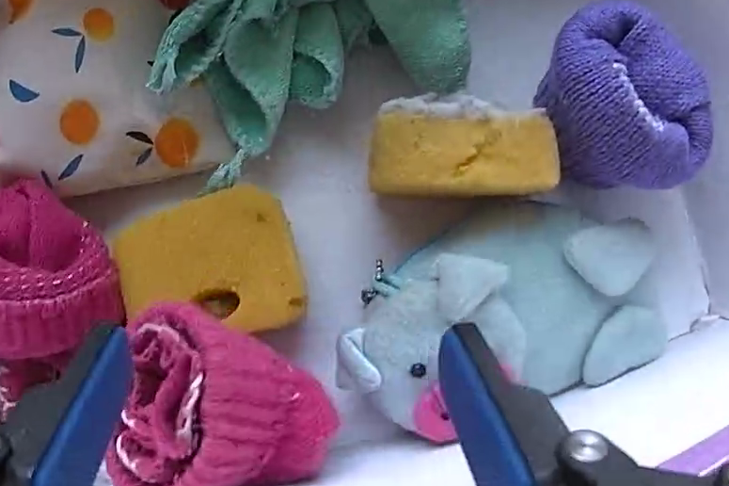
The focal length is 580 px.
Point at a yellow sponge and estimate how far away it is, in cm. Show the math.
Position in the image: (218, 252)
Edges: (123, 296), (294, 245)
Size in pixels = sqrt((294 - 123)**2 + (296 - 245)**2) = 178 px
Physical size ~ 6.7 cm
Depth = focal length * physical size / size in pixels = 580 * 6.7 / 178 = 21.8 cm
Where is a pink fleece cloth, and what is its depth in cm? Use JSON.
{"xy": [218, 418], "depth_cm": 14.9}
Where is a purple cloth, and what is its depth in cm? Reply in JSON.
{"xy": [625, 95], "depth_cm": 16.2}
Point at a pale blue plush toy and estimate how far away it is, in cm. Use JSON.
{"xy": [542, 278], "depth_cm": 18.7}
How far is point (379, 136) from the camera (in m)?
0.19
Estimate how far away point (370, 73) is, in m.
0.24
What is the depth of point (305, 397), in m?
0.16
